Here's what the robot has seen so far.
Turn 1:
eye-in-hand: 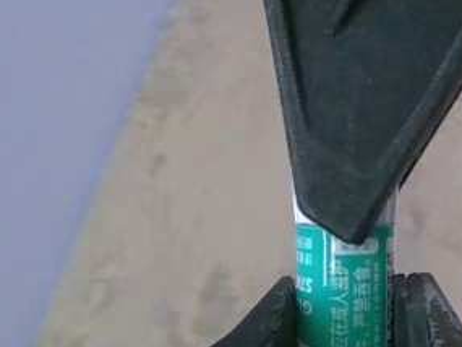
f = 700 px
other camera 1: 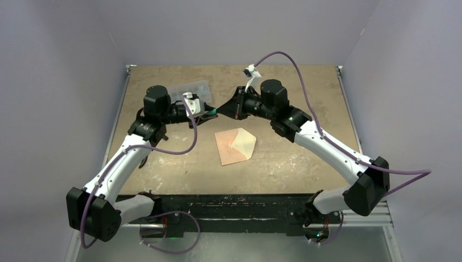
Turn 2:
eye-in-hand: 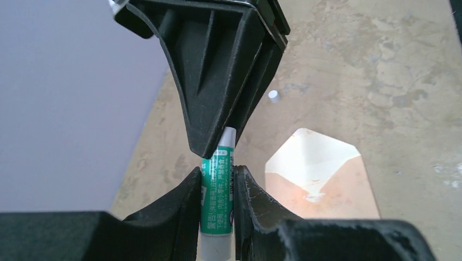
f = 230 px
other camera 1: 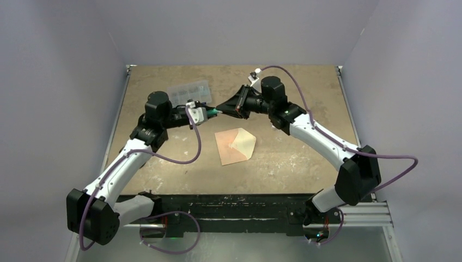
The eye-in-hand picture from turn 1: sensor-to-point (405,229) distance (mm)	485
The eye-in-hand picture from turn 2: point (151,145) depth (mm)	620
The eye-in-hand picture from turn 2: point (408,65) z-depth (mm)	399
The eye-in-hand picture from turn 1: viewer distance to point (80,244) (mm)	695
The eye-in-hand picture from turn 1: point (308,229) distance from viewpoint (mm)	128
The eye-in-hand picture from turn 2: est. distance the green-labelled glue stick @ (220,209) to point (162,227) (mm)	63
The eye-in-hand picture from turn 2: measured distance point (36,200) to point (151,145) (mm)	256
